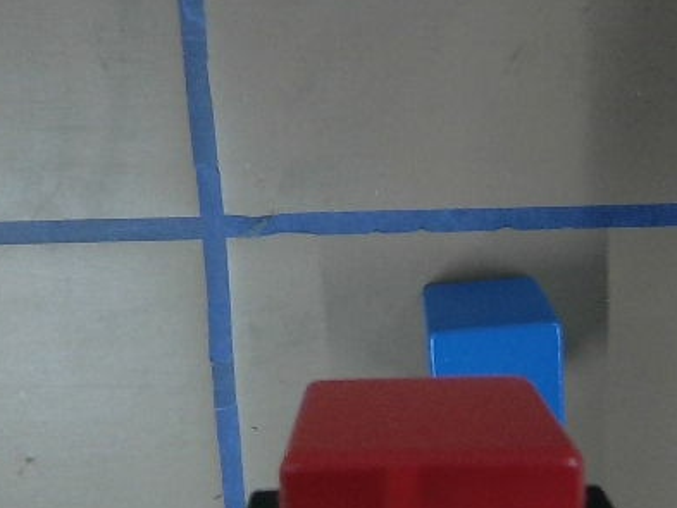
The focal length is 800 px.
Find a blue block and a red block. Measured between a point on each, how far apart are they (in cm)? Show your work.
Blue block: pixel (490, 328), depth ≈ 29.4 cm
Red block: pixel (433, 493), depth ≈ 13.3 cm
Difference across the image ≈ 3.5 cm
Depth difference = 29.4 - 13.3 = 16.1 cm
Distance = sqrt(difference across the image^2 + depth difference^2) = sqrt(3.5^2 + 16.1^2) = 16.5 cm
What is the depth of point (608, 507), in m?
0.144
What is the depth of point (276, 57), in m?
0.312
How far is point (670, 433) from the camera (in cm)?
36.0
